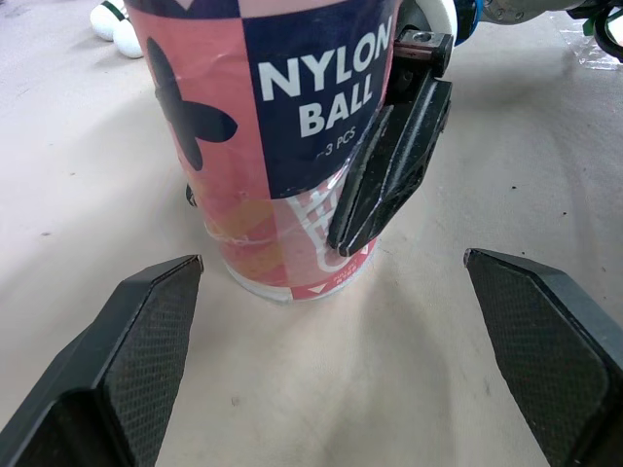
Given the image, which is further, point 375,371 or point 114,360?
point 375,371

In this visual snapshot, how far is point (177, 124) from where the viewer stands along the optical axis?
3.23 inches

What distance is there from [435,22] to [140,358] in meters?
0.14

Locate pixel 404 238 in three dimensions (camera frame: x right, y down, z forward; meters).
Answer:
(0.036, 0.002, 0.150)

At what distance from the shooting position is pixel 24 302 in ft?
0.47

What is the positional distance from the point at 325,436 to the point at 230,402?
0.03 m

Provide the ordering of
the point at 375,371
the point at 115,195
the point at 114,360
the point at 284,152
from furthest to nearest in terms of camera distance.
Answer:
the point at 115,195 > the point at 375,371 > the point at 284,152 > the point at 114,360

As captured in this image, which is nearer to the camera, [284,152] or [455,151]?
[284,152]

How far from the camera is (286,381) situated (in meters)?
0.12

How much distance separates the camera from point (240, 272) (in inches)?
5.04

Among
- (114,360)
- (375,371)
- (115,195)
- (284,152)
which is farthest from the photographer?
(115,195)

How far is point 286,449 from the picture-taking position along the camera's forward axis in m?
0.10

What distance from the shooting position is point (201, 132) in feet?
0.26

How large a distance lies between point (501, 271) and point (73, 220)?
17.6 centimetres

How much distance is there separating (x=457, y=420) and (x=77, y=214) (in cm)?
17.6

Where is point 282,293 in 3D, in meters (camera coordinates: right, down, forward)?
(-0.010, 0.020, 0.127)

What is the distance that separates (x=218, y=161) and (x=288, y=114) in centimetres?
2.0

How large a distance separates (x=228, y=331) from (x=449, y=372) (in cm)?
7.1

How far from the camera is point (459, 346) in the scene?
0.386 feet

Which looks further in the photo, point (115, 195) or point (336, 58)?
point (115, 195)

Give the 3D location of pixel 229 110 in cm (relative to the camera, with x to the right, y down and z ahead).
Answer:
(-1.6, -2.4, 7.3)

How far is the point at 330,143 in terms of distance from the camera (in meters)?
0.09

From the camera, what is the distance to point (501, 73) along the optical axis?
0.796 feet
